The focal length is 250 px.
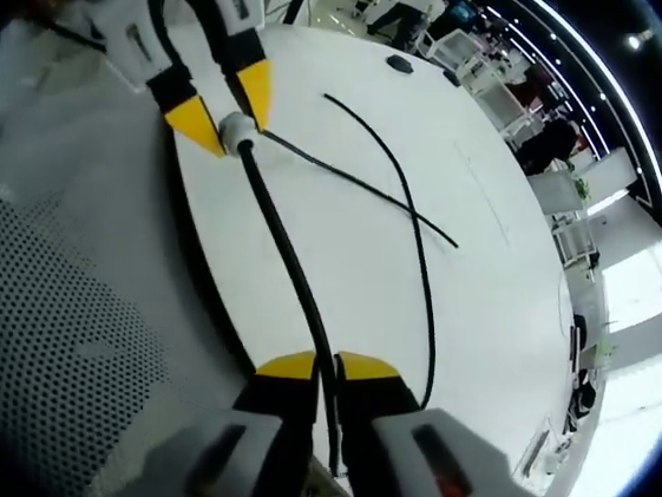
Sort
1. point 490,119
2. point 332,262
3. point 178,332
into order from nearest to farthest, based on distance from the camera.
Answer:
point 178,332 → point 332,262 → point 490,119

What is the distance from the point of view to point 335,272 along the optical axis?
10.28 inches

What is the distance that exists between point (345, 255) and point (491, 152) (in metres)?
0.718

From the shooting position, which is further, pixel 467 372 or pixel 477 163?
pixel 477 163

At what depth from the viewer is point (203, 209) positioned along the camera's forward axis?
21.9 centimetres

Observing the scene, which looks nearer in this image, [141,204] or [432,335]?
[141,204]

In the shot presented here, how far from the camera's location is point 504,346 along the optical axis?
0.363 metres

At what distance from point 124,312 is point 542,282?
2.996ft

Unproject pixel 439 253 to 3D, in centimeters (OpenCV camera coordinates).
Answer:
(16.1, 0.8, 34.6)

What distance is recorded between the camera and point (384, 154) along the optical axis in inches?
14.48

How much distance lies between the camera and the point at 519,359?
1.246 feet

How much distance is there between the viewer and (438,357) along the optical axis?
0.934 feet

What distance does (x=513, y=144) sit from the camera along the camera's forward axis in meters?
2.192

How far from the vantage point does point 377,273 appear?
28.4 cm

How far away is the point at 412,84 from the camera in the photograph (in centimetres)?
55.9

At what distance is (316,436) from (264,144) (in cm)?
32.7

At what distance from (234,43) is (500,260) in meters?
0.555

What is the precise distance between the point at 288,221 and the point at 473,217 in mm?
374

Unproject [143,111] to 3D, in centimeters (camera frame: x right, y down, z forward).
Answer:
(-24.1, -17.4, 21.4)

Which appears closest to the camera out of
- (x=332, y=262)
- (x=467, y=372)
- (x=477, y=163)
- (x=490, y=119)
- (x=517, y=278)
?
(x=332, y=262)

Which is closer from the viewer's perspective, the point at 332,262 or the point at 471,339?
the point at 332,262

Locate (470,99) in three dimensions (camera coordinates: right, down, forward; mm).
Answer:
(615, -652, 826)

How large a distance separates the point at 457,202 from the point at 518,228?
0.319 metres
